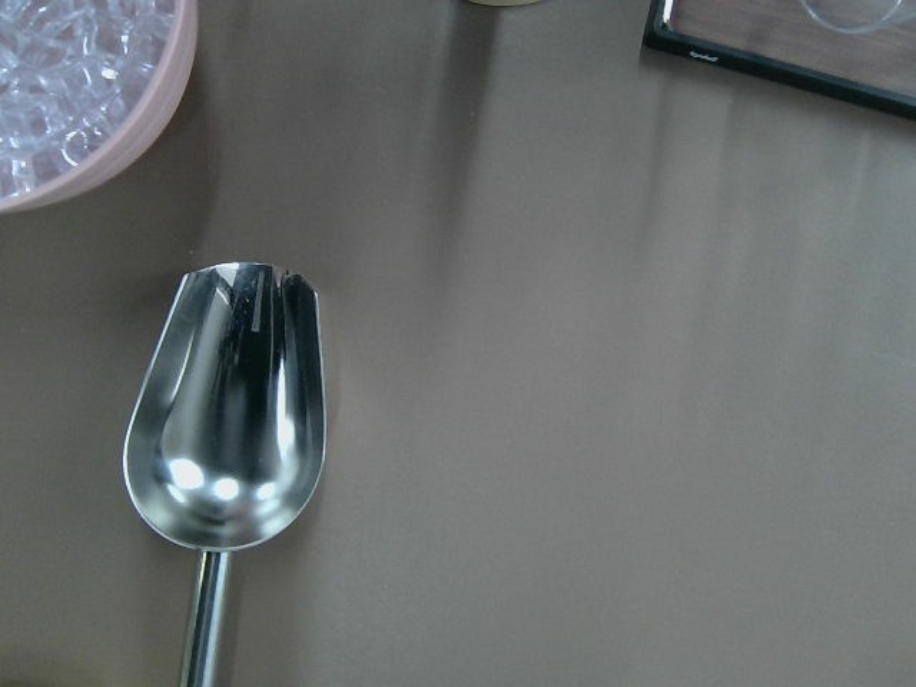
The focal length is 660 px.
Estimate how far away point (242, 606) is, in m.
0.371
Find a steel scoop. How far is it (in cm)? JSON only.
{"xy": [223, 447], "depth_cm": 33.5}
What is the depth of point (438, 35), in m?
0.366
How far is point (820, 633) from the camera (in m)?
0.395
